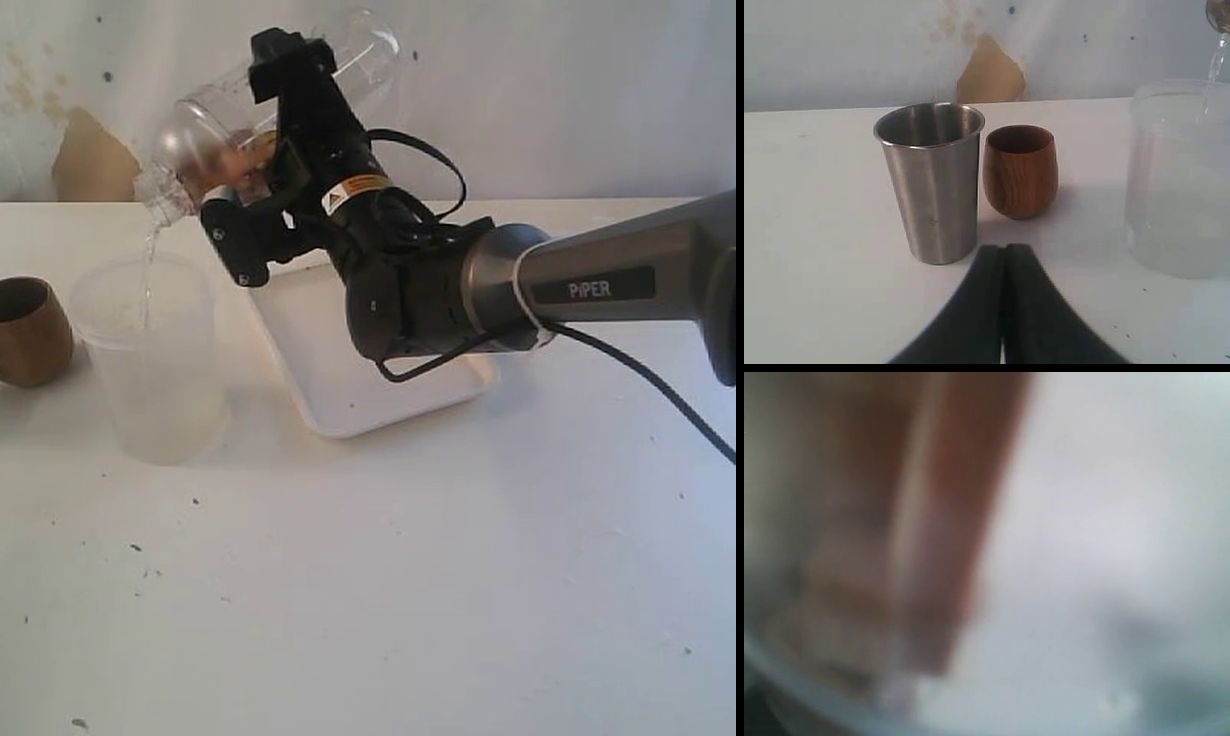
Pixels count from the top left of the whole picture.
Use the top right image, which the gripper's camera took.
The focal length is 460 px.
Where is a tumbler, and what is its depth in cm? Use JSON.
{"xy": [933, 183], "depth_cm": 35.0}
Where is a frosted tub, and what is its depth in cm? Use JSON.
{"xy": [1189, 177], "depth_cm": 33.3}
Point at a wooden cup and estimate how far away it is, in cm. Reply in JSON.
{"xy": [1019, 170], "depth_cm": 42.9}
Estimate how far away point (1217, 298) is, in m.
0.364
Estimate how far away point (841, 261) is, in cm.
41.6
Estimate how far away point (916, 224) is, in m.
0.382
